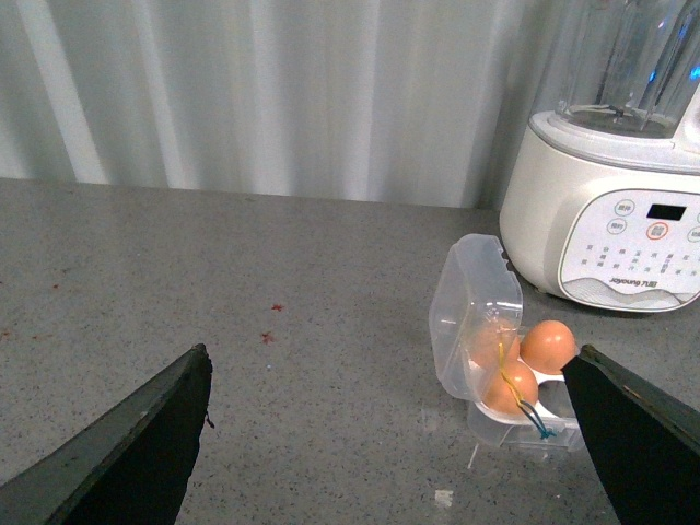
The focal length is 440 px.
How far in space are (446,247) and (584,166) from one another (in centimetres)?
22.6

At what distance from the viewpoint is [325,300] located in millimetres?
480

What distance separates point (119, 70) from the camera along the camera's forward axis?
637 mm

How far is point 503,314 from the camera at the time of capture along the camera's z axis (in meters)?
0.26

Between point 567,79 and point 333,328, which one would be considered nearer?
point 333,328

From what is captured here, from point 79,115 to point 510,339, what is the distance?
2.340 ft

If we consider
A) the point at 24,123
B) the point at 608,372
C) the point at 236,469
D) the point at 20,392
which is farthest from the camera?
the point at 24,123

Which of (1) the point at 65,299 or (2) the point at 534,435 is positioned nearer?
(2) the point at 534,435

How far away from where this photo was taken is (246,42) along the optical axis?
1.984 feet

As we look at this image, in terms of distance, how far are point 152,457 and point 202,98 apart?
2.199 feet

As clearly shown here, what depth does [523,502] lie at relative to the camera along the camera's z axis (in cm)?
29.0

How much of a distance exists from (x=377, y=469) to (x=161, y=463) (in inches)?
10.14

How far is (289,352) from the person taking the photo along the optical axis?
0.40 m

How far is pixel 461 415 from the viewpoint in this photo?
1.154ft

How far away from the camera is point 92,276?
498 millimetres

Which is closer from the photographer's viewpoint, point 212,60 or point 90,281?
point 90,281

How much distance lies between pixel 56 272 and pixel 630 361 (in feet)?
2.04

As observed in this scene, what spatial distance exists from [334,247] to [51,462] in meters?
0.53

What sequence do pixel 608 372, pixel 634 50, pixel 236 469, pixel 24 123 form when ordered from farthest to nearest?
1. pixel 24 123
2. pixel 634 50
3. pixel 236 469
4. pixel 608 372

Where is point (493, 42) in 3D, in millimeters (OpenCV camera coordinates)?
(194, -304, 581)

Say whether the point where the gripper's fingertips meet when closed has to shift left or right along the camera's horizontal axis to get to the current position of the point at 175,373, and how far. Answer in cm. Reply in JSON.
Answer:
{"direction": "left", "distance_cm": 4.3}

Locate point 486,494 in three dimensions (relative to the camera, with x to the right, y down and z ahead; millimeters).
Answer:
(93, 153, 293)

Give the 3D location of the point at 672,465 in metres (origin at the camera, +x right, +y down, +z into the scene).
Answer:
(0.054, 0.033, 0.072)

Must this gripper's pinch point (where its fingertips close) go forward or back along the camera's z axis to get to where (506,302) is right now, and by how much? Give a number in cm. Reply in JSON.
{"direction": "forward", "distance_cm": 15.8}

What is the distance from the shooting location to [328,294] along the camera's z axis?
0.49m

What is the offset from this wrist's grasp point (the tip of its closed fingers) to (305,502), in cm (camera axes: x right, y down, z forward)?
(-3.7, 13.0, 18.1)

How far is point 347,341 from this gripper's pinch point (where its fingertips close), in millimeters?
324
